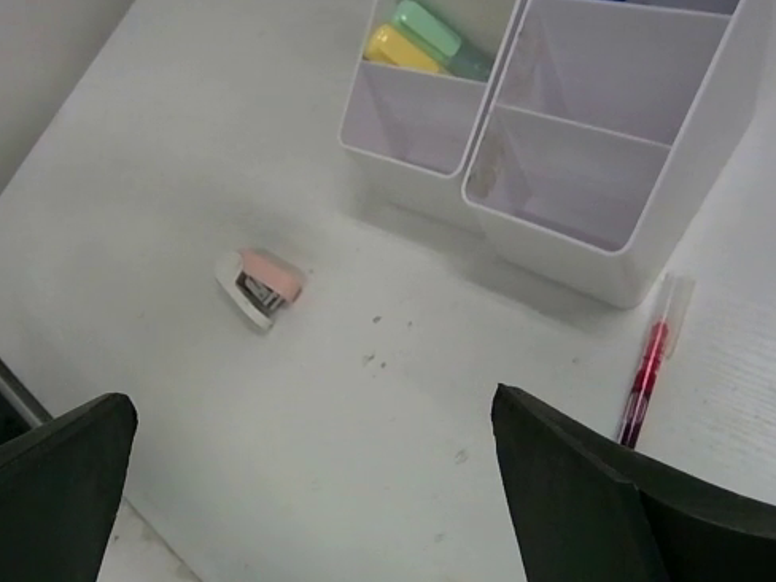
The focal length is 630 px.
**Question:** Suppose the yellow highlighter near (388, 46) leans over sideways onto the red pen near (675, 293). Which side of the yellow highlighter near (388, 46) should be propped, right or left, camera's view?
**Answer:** right

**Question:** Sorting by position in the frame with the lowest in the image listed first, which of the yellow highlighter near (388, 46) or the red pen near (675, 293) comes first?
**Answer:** the red pen

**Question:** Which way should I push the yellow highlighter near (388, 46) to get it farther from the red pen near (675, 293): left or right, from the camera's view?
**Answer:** left

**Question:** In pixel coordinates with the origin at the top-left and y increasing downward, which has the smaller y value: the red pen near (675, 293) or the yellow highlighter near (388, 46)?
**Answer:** the yellow highlighter

